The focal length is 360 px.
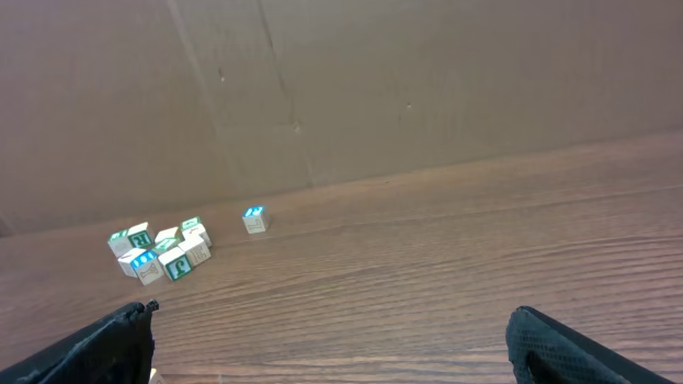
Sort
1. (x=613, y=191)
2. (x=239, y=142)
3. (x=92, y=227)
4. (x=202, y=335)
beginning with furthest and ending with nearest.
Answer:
1. (x=92, y=227)
2. (x=239, y=142)
3. (x=613, y=191)
4. (x=202, y=335)

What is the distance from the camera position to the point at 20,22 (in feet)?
1.961

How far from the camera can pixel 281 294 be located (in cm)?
40.4

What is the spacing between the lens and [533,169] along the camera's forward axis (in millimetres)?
531

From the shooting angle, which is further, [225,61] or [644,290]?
[225,61]

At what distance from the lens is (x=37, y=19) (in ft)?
1.936

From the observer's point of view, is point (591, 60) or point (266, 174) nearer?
point (591, 60)

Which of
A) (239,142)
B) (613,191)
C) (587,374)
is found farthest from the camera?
(239,142)

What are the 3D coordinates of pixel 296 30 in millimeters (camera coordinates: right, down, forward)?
(-69, -248, 544)

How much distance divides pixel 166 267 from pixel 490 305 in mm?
394

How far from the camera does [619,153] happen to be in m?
0.517

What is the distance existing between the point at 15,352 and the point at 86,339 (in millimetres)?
506

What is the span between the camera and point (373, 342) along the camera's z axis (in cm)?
31.5

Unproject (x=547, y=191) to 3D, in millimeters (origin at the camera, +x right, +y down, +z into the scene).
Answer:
(272, -1, 471)

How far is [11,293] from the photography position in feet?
1.803

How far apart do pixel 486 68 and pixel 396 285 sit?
365 millimetres

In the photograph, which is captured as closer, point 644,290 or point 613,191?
point 644,290

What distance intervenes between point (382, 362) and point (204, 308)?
22.5cm

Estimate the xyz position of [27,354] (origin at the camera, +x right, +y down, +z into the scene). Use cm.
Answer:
(-36.3, 18.9, 40.4)

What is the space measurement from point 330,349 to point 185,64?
1.682 ft

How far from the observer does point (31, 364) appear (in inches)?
2.35

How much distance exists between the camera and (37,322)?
18.14 inches

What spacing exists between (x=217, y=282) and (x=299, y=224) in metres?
0.147
